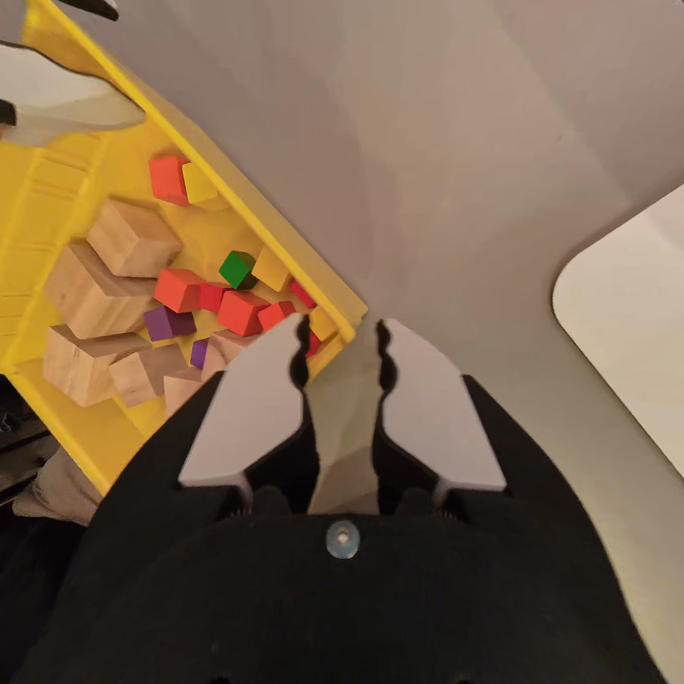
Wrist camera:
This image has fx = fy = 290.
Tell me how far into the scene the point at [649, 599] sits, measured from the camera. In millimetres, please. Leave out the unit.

187

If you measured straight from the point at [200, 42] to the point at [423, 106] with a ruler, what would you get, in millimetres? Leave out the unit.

171

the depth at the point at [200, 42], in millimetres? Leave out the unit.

206

